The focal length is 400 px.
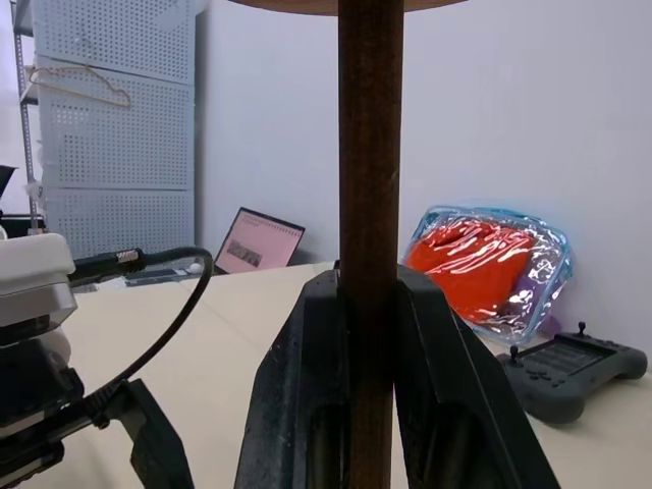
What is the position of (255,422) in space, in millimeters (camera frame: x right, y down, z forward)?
(-10, 27, 60)

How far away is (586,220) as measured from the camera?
565 millimetres

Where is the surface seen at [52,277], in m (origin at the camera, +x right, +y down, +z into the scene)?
(-0.084, 0.011, 0.125)

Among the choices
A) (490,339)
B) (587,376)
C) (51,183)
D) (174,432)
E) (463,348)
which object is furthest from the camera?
(51,183)

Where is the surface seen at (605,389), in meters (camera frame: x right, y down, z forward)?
(0.314, 0.160, 0.437)

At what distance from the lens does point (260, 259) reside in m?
1.089

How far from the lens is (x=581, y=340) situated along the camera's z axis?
0.494 m

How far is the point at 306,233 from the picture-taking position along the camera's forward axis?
102.9 cm

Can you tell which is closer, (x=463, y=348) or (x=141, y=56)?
(x=463, y=348)

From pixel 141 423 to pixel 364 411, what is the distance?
0.131 metres

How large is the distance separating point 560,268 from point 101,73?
1402mm

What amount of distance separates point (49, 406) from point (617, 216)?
644mm

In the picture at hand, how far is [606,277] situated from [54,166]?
1.456 m

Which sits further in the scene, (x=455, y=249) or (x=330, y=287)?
(x=455, y=249)

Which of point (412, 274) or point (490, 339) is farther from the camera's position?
point (490, 339)

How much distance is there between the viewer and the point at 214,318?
1.804 ft

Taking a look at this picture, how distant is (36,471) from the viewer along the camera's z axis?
0.527 feet

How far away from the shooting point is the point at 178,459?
0.168 m

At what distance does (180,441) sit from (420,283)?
5.77 inches

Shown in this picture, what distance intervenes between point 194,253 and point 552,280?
0.520 m

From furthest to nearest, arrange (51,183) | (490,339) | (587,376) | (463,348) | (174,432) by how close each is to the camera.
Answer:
(51,183) > (490,339) > (587,376) > (174,432) > (463,348)

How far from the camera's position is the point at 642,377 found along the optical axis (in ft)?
1.562

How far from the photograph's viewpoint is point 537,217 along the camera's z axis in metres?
0.615
